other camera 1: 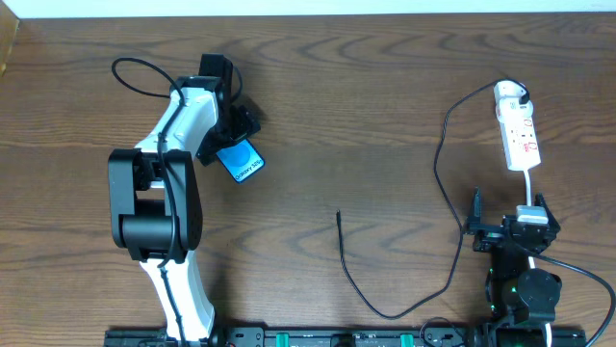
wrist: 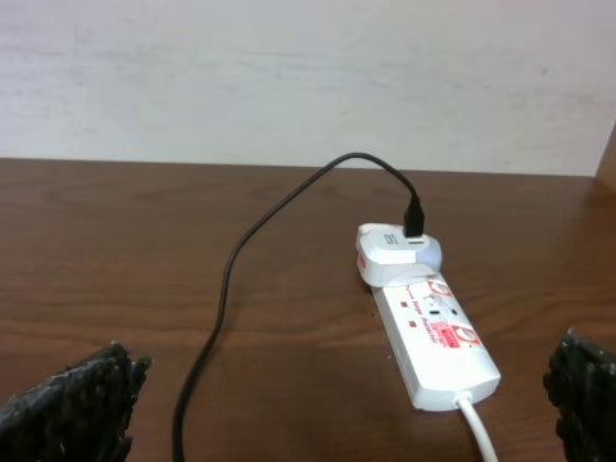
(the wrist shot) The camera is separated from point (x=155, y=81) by 538mm.
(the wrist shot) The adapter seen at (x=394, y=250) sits 341mm from the camera.
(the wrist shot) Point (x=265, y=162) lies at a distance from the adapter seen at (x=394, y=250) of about 320mm.
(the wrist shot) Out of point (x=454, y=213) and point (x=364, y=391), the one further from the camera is point (x=454, y=213).
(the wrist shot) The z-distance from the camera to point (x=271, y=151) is 600mm.
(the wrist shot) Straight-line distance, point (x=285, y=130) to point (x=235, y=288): 288mm.
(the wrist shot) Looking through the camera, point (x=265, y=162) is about 608mm away.
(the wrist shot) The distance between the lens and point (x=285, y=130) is 585mm.
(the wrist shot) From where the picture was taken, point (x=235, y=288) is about 373mm away.
